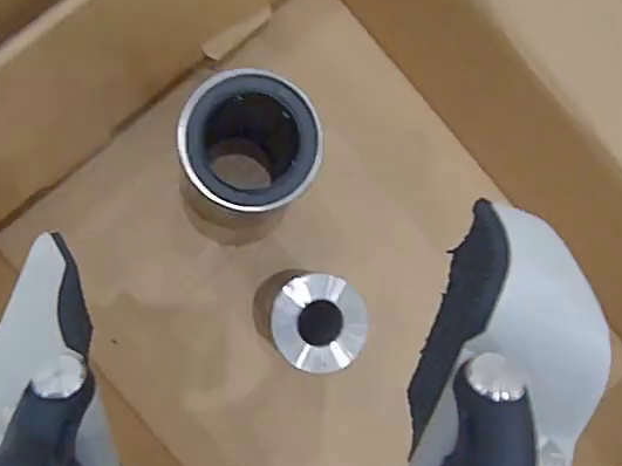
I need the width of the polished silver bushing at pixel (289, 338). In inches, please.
1.5

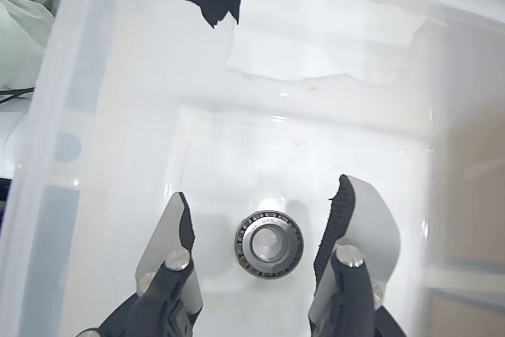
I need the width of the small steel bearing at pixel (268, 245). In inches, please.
1.4

